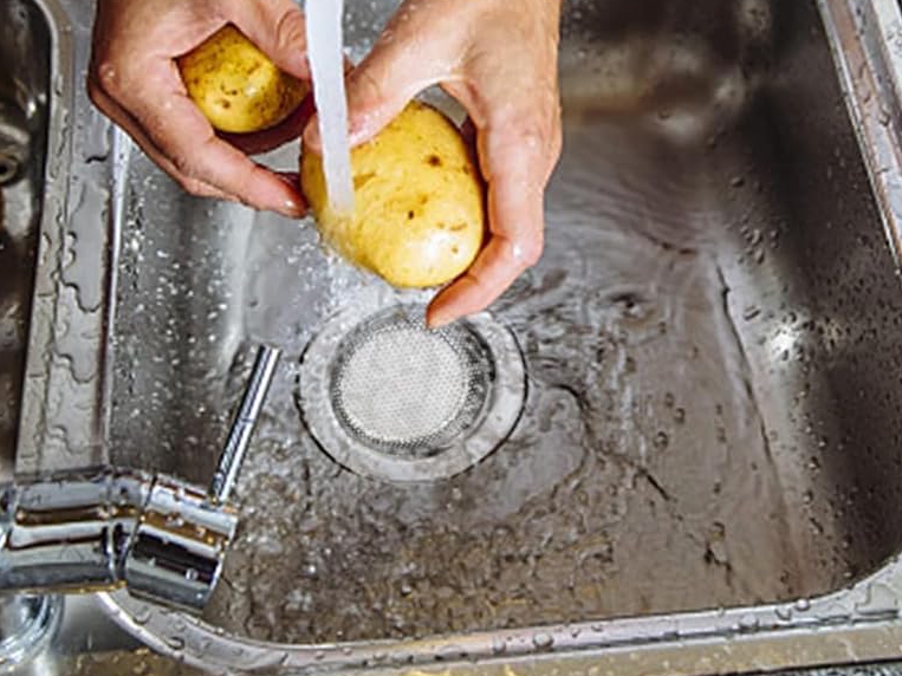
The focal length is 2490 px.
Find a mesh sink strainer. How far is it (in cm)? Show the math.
Position in the image: (410, 395)
Opposite edges: (297, 397), (524, 389)
Size in the image = sqrt((524 - 297)**2 + (397 - 389)**2) = 227 px
Physical size ~ 10.5 cm
Distance = focal length * physical size / size in the image = 2490 * 10.5 / 227 = 115.2 cm
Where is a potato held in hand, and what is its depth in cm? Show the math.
Position in the image: (407, 201)
Opposite edges: (395, 285), (419, 102)
Size in the image = sqrt((419 - 395)**2 + (285 - 102)**2) = 185 px
Physical size ~ 7.4 cm
Distance = focal length * physical size / size in the image = 2490 * 7.4 / 185 = 99.6 cm
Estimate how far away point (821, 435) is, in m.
1.11
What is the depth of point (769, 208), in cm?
119.6
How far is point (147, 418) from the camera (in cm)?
110.2
